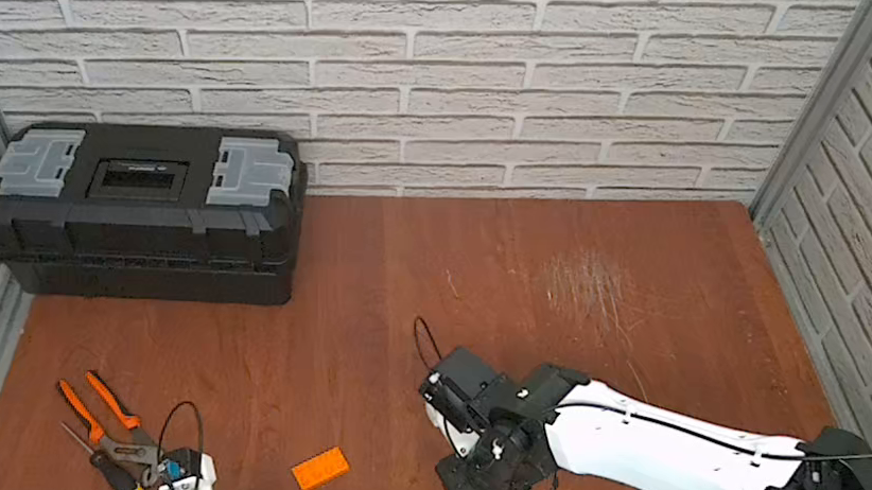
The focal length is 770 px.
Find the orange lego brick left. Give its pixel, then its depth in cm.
(330, 464), 94.7 cm
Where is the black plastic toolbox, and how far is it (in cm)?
(151, 211), 98.4 cm
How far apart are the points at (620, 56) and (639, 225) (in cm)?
28.5
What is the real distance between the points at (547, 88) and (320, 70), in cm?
32.6
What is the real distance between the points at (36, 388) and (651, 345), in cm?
84.2
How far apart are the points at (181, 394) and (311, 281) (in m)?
0.254
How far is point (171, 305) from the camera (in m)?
1.101
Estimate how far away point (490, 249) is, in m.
1.182
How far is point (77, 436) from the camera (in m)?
0.967
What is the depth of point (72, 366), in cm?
104.7
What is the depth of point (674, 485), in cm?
54.3
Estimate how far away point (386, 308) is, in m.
1.108
